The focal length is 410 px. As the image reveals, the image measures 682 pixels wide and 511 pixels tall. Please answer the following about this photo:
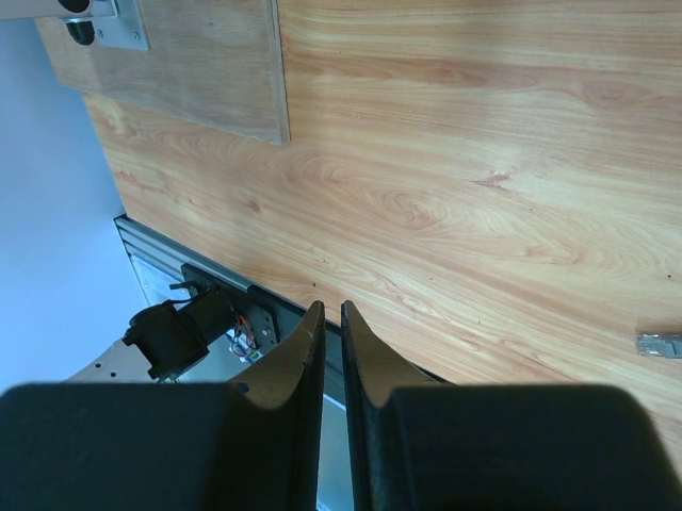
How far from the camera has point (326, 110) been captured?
1.056 ft

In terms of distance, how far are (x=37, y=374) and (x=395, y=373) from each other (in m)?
0.86

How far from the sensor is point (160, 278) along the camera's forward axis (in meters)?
0.73

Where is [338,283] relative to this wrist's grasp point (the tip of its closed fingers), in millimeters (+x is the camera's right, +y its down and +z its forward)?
(3, 10, 272)

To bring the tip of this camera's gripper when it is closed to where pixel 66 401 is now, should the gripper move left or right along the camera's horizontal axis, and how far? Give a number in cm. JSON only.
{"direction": "left", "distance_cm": 2.1}

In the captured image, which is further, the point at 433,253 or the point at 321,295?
the point at 321,295

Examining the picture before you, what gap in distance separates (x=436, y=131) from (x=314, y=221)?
0.524 ft

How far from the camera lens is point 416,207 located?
1.025 ft

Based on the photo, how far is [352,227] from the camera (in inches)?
14.49

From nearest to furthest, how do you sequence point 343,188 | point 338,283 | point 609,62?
point 609,62
point 343,188
point 338,283

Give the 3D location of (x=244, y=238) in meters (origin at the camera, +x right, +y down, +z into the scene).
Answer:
(-0.110, -0.017, 0.495)

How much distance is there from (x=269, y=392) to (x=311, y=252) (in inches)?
13.90

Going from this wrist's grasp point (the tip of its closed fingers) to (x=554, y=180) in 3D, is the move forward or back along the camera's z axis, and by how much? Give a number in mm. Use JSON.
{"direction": "forward", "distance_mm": 90}

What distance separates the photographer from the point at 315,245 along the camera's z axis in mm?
413

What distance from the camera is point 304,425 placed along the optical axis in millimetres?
70

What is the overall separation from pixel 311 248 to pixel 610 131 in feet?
0.90

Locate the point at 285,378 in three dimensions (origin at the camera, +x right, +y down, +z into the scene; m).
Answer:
(-0.010, 0.024, 0.080)

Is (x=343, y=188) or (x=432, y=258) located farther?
(x=343, y=188)

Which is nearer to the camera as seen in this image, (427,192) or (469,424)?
(469,424)

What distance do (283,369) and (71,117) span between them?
721mm

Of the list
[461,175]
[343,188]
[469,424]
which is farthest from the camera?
[343,188]

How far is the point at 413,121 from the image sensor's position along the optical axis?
279 millimetres

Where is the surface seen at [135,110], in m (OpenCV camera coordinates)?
(-0.250, -0.179, 0.511)

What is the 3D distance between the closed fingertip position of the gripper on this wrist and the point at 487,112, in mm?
169

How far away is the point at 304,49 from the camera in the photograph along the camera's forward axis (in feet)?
1.01

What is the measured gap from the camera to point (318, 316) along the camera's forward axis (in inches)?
4.96

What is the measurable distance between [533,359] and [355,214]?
181mm
